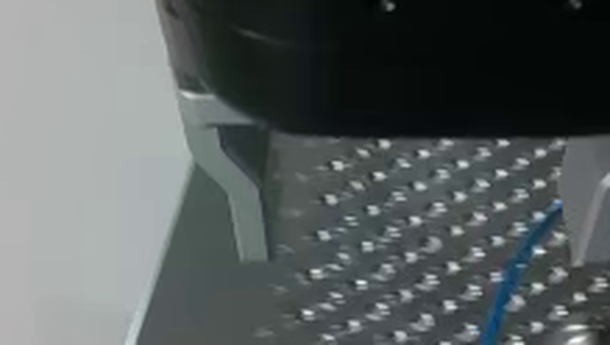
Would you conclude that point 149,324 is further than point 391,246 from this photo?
No

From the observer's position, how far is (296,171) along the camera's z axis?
39.0 cm

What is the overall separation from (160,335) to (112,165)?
0.282ft

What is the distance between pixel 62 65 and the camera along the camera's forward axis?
1.345 feet

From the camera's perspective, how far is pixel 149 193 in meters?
0.373

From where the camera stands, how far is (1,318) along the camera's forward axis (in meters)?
0.328

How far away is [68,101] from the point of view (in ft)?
1.305

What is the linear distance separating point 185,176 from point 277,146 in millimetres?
45

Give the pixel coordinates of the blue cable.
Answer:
(497, 324)

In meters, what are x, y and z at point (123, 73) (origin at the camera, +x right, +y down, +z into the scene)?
(-0.086, -0.047, 0.414)

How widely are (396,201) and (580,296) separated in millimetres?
95

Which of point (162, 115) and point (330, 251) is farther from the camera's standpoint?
point (162, 115)

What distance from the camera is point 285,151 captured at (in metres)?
0.395

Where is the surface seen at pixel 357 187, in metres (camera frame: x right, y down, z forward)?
(0.025, 0.007, 0.391)

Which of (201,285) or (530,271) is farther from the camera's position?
(530,271)

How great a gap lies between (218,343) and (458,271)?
11.2cm

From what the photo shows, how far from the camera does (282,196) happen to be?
38.0 centimetres

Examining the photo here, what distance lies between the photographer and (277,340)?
1.112ft
